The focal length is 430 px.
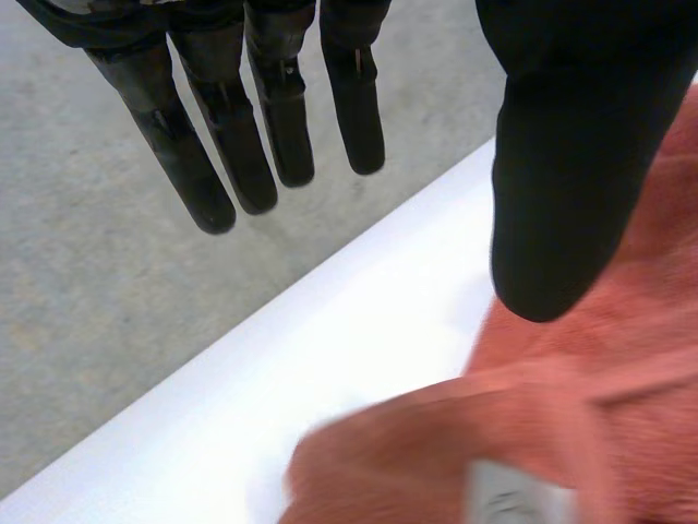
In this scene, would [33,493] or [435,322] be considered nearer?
[435,322]

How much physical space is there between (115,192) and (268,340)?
291mm

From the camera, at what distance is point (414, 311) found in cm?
41.8

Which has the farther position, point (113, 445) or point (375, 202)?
point (375, 202)

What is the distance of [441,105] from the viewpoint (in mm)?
842

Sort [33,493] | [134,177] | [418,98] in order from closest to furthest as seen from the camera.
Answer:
1. [33,493]
2. [134,177]
3. [418,98]

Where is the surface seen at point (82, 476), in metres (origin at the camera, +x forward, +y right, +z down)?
(0.458, -0.289, 0.228)

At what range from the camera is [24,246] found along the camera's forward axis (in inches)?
20.75

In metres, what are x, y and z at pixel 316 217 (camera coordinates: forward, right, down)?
(0.721, -0.056, -0.080)

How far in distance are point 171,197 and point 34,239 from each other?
0.570 ft

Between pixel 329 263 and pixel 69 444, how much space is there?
43.4 cm

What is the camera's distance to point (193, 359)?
0.623 meters

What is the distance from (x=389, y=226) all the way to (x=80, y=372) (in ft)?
1.607

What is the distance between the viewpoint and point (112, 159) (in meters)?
0.570

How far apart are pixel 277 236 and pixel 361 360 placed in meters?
0.351

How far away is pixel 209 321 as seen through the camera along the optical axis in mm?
641

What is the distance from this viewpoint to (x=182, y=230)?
0.617 meters

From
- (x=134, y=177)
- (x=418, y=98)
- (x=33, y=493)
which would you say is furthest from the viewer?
(x=418, y=98)

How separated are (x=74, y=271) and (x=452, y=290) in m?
0.479

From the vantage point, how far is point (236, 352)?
0.559 m

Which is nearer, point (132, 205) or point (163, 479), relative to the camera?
point (163, 479)

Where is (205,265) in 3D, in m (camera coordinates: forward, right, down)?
(0.636, -0.215, 0.000)

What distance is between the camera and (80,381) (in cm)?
56.1
